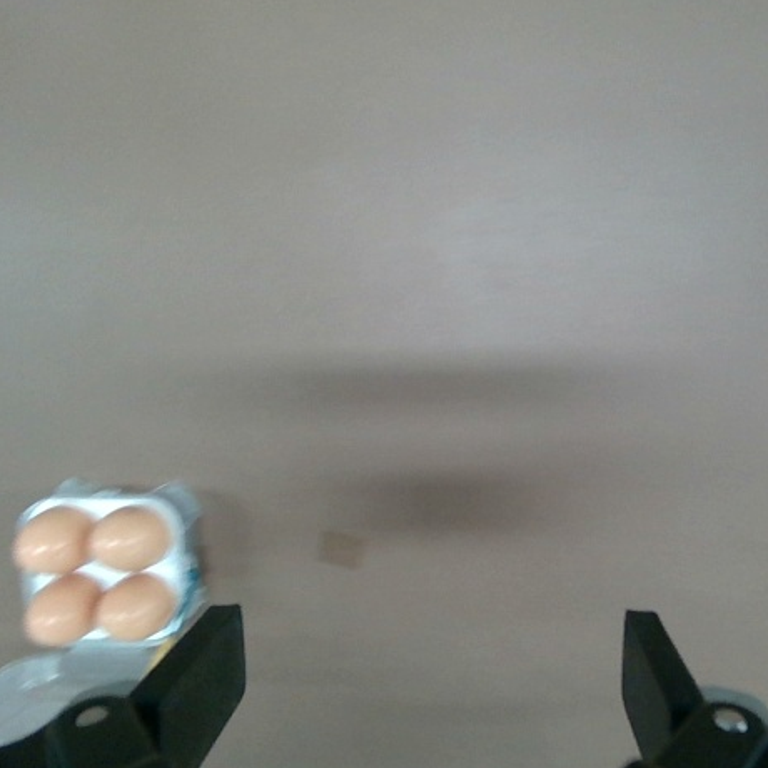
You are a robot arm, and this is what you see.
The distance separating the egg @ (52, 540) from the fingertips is 33.6 centimeters.
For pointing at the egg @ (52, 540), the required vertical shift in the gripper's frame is down.
